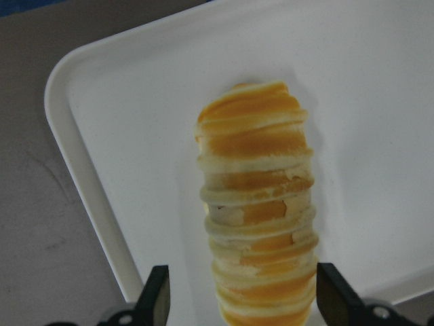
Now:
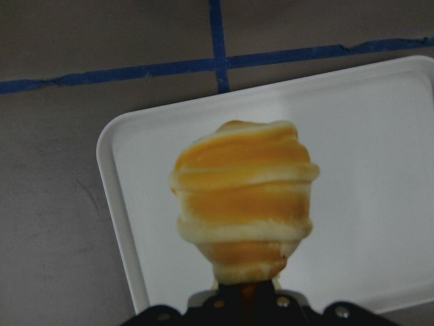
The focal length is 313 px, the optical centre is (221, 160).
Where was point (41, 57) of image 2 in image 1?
out of view
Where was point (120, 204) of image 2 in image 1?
[91, 179]
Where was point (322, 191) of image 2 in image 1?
[366, 129]
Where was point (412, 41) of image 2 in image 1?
out of view
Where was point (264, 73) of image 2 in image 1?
out of view
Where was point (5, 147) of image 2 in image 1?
out of view
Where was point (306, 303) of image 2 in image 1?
on the gripper
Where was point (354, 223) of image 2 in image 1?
[412, 169]
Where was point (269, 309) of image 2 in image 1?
on the gripper
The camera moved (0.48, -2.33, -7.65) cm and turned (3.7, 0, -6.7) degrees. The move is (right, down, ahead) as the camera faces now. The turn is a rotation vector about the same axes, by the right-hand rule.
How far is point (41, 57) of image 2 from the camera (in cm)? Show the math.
Match in image 1: out of view, so can't triangulate
Depth ≈ 25.9 cm
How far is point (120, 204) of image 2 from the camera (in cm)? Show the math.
Match in image 1: (91, 179)
Lens distortion: small
Without the rotation = (91, 179) rotated by (-3.7, 0, 6.7) degrees = (88, 184)
Parallax in x = 88 - 120 = -32 px
Pixels from centre = 88 - 221 = -133 px
Depth = (focal length × move right - pixels from centre × move ahead) / parallax = (313 × 0.48 - (-133) × (-7.65)) / (-32) = (150.24 - 1017.45) / (-32) = -867.21 / (-32) = 27.1 cm
